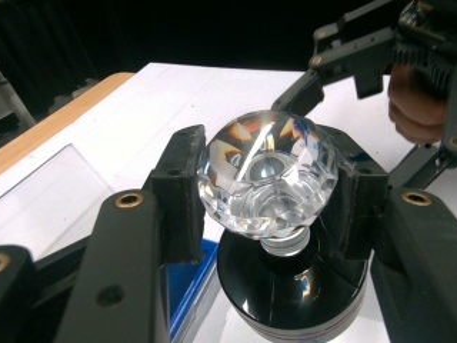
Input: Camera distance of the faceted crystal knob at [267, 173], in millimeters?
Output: About 89 mm
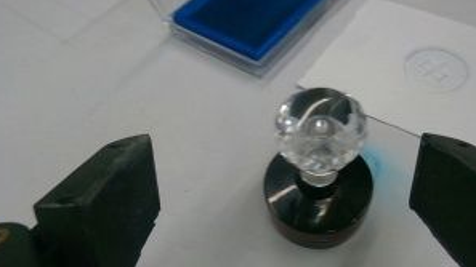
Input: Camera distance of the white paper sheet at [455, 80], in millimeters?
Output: About 218 mm
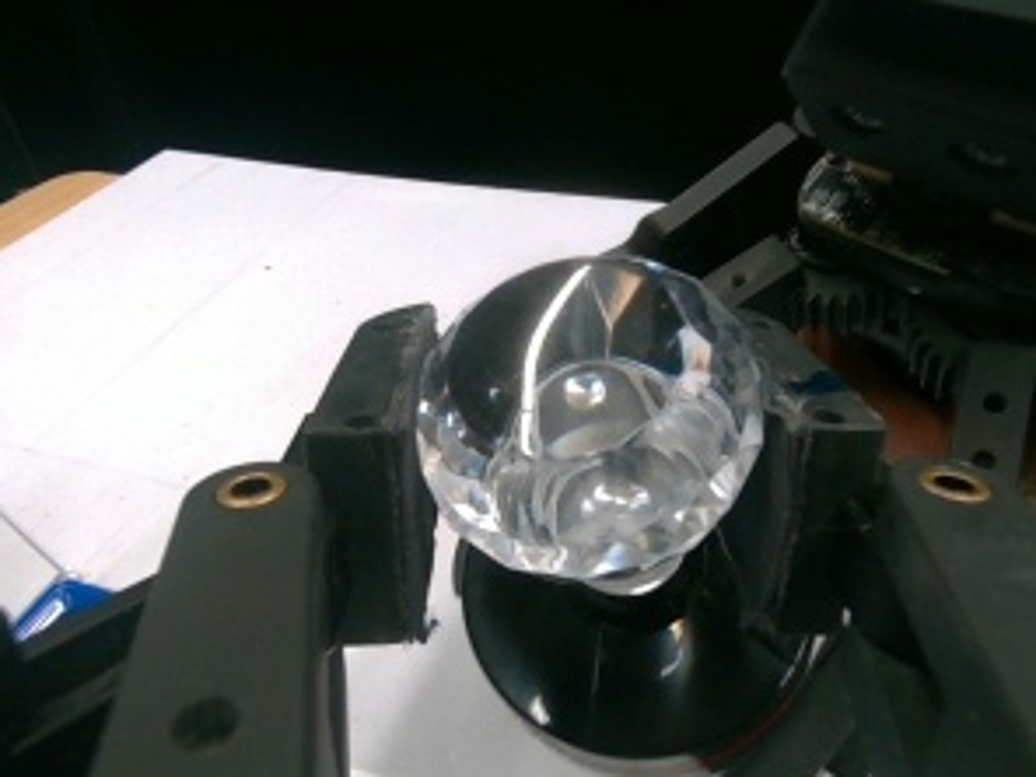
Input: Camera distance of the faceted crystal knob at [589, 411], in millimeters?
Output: About 88 mm
